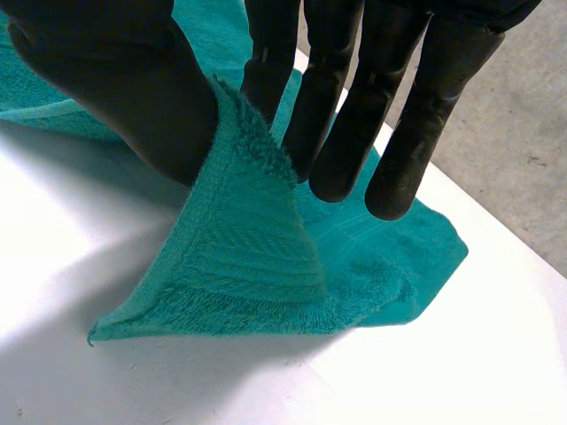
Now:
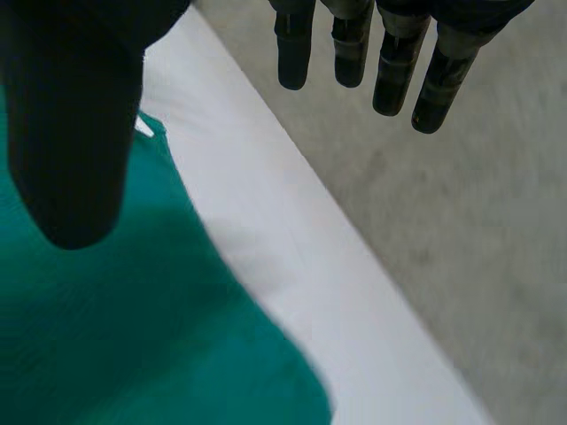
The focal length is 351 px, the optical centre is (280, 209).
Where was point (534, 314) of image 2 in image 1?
[536, 117]
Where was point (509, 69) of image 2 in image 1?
out of view
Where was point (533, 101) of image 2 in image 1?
out of view
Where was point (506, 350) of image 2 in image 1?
[514, 160]
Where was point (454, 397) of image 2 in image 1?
[471, 212]
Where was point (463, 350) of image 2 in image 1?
[475, 173]
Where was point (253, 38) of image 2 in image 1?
out of view
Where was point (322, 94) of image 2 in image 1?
out of view
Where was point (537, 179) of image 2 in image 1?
out of view
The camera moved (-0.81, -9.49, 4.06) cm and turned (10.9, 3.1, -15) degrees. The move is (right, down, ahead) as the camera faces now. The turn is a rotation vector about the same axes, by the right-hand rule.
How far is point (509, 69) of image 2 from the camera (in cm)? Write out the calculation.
In image 1: out of view, so can't triangulate
Depth by eye ≈ 53.0 cm
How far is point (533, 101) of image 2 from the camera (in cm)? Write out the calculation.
In image 1: out of view, so can't triangulate
Depth by eye ≈ 51.6 cm
